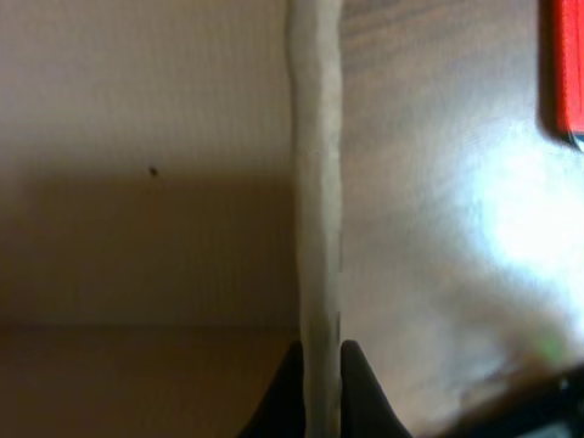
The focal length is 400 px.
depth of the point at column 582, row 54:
8.5 inches
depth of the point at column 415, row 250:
10.4 inches
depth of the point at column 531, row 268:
10.9 inches
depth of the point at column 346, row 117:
9.2 inches
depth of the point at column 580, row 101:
8.8 inches
